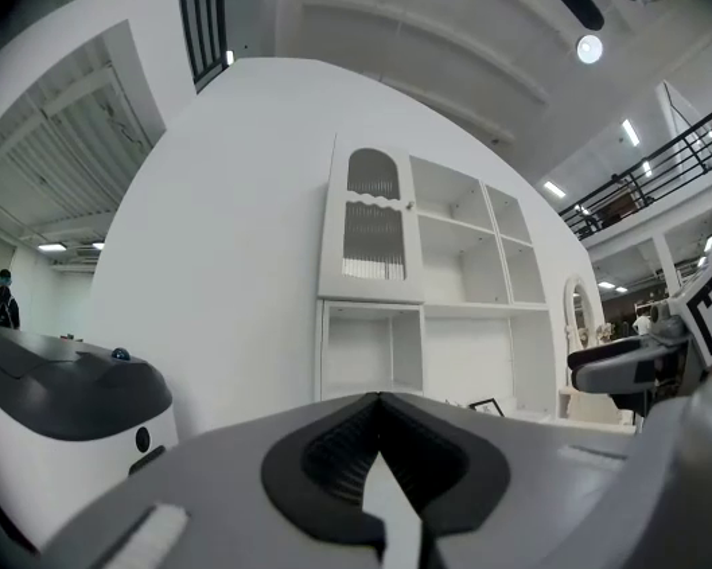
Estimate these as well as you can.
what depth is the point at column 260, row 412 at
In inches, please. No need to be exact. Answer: About 24in
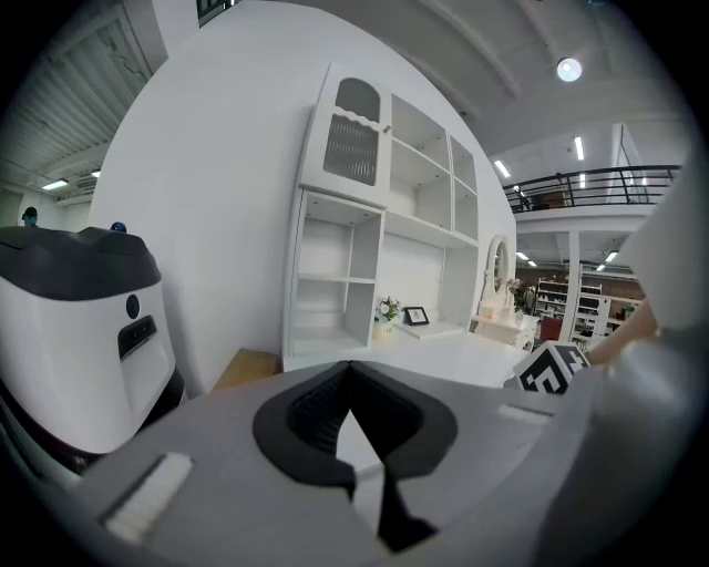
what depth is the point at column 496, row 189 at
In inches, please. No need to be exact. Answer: About 59in
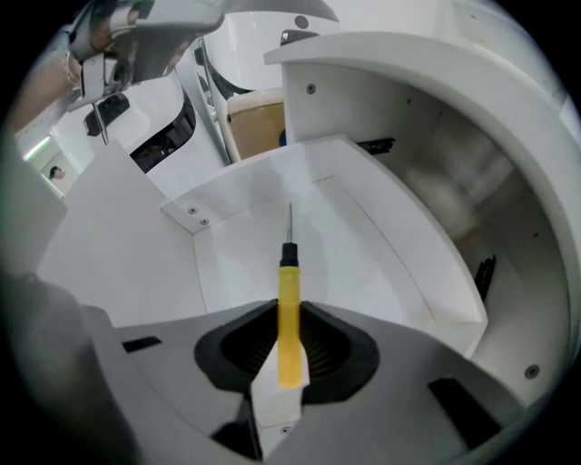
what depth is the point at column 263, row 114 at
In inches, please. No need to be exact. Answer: About 8in
